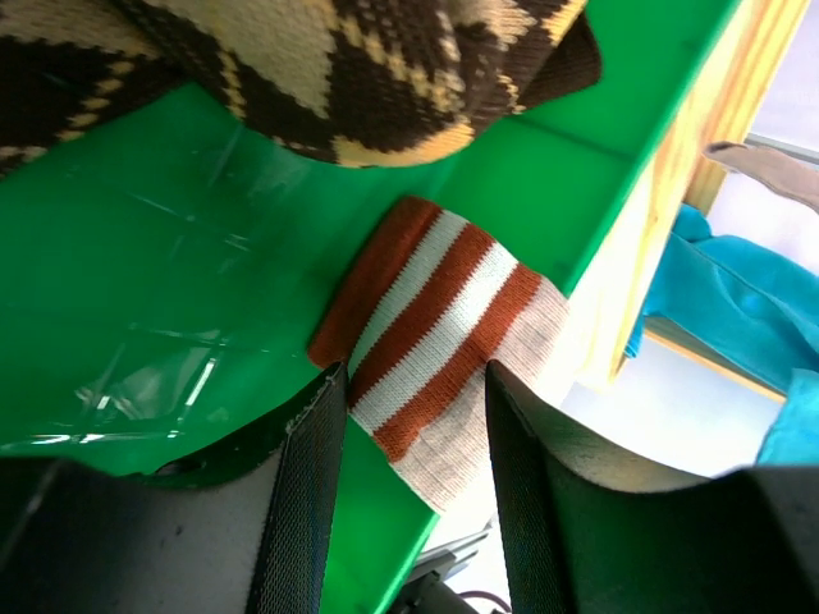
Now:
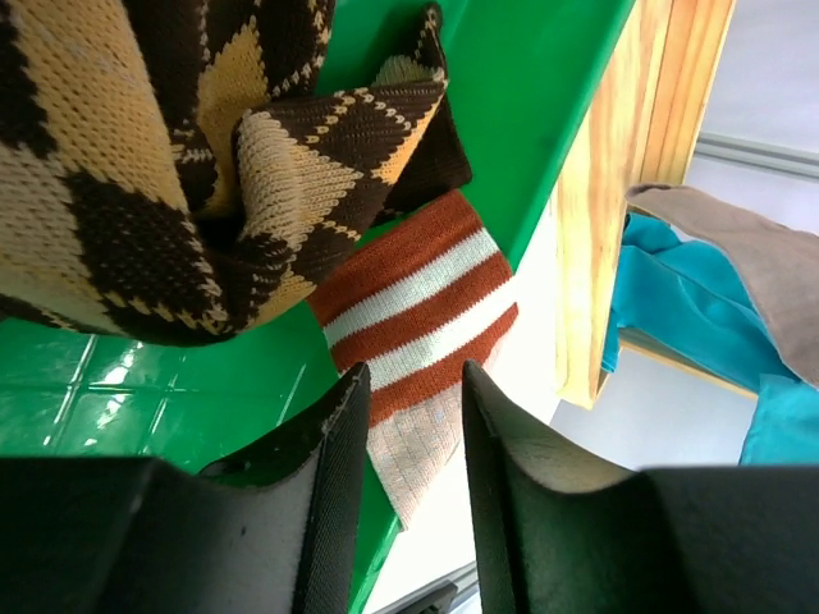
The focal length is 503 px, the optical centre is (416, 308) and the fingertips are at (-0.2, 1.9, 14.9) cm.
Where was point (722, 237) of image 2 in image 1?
[813, 199]
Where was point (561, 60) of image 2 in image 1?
out of view
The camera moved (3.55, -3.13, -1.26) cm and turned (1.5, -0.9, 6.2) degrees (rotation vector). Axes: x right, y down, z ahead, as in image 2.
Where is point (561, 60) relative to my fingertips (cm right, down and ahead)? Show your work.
In image 1: out of view, so can't triangulate
Depth ≈ 17.7 cm
Right of the camera = (x − centre x) × depth ÷ focal length = (561 − 416) × 17.7 ÷ 503 = 5.1 cm
Down from the camera = (y − centre y) × depth ÷ focal length = (60 − 308) × 17.7 ÷ 503 = -8.7 cm
From the fingertips = (right, down, depth) − fingertips = (5.1, -8.7, 17.7) − (-0.2, 1.9, 14.9) = (5.3, -10.6, 2.8) cm
Between the fingers? no
